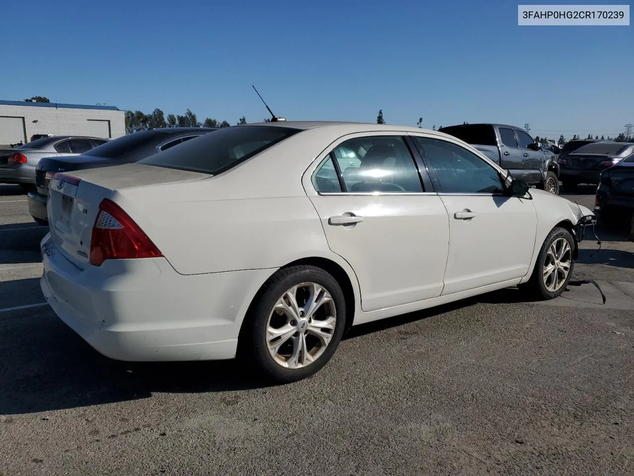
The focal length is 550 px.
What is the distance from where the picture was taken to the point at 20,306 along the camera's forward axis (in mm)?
4746

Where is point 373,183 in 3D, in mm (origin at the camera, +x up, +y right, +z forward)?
(386, 400, 3906)

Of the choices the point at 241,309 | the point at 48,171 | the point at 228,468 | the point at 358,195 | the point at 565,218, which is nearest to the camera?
the point at 228,468

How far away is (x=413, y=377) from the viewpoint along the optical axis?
3.60 metres

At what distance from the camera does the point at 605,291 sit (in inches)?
231

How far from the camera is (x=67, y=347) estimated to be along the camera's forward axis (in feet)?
12.7

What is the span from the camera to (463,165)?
4.62 metres

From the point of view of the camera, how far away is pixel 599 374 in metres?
3.73

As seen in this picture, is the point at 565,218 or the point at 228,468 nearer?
the point at 228,468

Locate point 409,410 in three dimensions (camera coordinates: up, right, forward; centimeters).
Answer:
(-99, 53, 317)

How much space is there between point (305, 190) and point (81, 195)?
1.33 metres

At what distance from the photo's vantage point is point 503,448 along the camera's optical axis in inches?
111

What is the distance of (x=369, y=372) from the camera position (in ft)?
12.0

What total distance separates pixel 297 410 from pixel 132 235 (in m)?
1.34

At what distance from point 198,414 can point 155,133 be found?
5211mm

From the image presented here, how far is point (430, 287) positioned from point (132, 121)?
257ft

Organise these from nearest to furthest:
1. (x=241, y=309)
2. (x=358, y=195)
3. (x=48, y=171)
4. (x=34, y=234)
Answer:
(x=241, y=309), (x=358, y=195), (x=48, y=171), (x=34, y=234)

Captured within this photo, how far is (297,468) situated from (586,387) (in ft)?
6.74

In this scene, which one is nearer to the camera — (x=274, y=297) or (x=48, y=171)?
(x=274, y=297)

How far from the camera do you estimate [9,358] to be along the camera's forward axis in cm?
368

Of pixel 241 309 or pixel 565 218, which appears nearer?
pixel 241 309

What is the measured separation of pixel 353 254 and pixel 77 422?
6.17ft

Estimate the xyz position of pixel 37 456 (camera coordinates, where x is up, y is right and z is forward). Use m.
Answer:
(-1.04, -1.33, 2.62)
